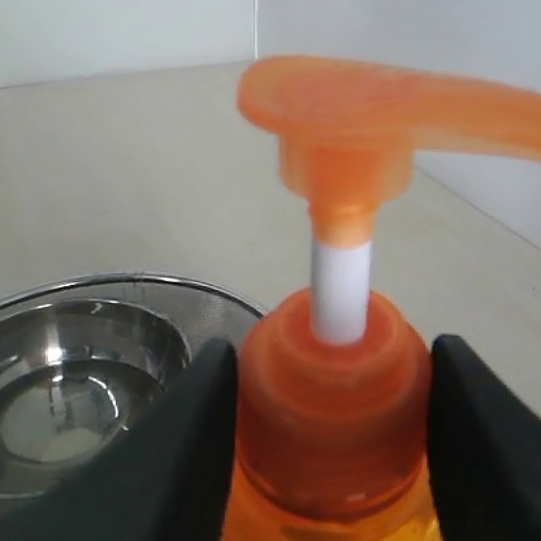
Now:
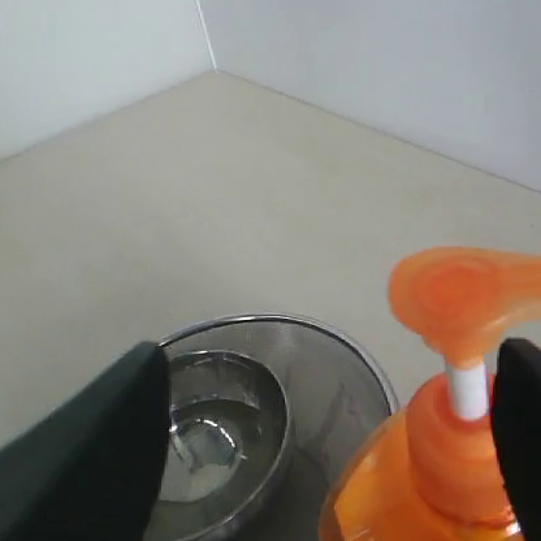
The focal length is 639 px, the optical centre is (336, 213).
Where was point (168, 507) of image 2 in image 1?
[14, 463]
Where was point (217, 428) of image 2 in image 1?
[106, 391]
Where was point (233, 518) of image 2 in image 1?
hidden
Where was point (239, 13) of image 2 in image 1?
[294, 8]
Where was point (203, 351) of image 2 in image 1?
[118, 302]
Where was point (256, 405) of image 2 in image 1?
[161, 379]
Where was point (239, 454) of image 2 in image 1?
[120, 425]
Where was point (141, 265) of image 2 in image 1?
[106, 216]
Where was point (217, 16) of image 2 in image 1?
[272, 8]
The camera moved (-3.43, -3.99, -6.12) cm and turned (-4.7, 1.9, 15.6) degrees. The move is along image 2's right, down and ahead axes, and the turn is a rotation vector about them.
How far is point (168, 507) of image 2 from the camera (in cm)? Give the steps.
Match in image 1: (14, 463)
Lens distortion: small
Without the rotation = (14, 463) rotated by (4.7, -1.9, -15.6) degrees = (70, 486)
Parallax in x = 70 - 168 = -98 px
Pixels from centre = 70 - 336 = -266 px
Depth = (focal length * move right - pixels from centre * move ahead) / parallax = (639 * (-3.43) - (-266) * (-6.12)) / (-98) = (-2191.77 - 1627.92) / (-98) = -3819.69 / (-98) = 39.0 cm
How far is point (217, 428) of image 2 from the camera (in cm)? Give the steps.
Match in image 1: (106, 391)
Lens distortion: small
Without the rotation = (106, 391) rotated by (4.7, -1.9, -15.6) degrees = (137, 395)
Parallax in x = 137 - 217 = -80 px
Pixels from centre = 137 - 336 = -199 px
Depth = (focal length * move right - pixels from centre * move ahead) / parallax = (639 * (-3.43) - (-199) * (-6.12)) / (-80) = (-2191.77 - 1217.88) / (-80) = -3409.65 / (-80) = 42.6 cm
